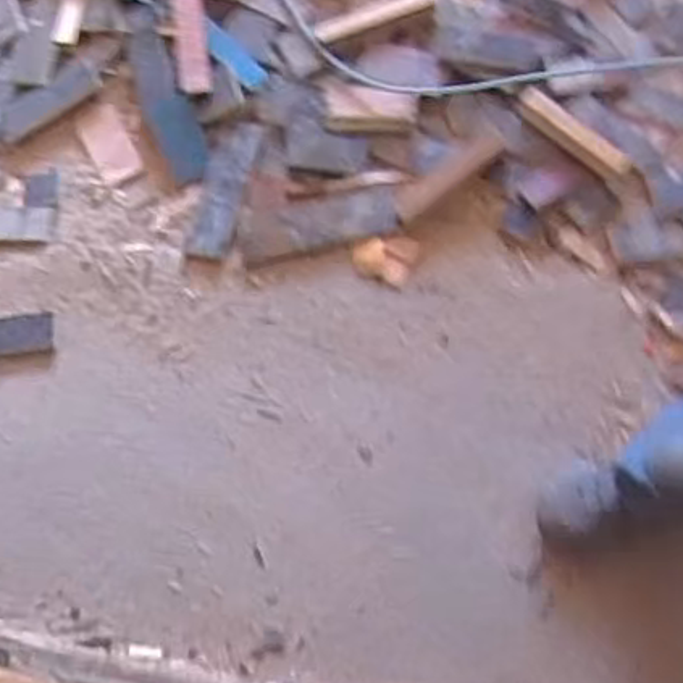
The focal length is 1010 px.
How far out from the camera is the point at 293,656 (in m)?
1.48

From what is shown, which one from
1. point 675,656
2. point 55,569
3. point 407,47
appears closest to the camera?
point 675,656

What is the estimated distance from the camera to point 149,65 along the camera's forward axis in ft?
6.14

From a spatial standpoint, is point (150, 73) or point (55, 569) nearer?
point (55, 569)

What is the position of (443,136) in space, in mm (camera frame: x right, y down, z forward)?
(173, -348, 1706)

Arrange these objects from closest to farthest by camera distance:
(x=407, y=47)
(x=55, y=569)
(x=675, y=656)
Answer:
(x=675, y=656) → (x=55, y=569) → (x=407, y=47)

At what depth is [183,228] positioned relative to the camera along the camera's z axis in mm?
1767

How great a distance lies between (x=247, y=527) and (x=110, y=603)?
0.23 metres

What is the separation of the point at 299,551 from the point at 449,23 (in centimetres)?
96.8

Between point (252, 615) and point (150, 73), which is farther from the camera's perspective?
point (150, 73)

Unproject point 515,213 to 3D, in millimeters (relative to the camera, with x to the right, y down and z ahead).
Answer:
(292, -213, 1670)

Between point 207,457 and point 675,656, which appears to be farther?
point 207,457

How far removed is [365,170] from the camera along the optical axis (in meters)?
1.74

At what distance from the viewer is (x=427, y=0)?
183.5 centimetres

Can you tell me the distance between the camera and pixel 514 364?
158.6 cm

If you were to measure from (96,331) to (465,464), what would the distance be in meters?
0.65

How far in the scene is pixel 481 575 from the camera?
1486 mm

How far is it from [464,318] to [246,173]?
0.46 meters

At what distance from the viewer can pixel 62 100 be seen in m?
1.86

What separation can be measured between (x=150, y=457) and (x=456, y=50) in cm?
86.5

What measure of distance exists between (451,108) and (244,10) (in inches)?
17.91

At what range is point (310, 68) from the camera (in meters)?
1.82

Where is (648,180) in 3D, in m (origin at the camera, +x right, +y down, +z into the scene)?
(0.518, -0.273, 1.663)
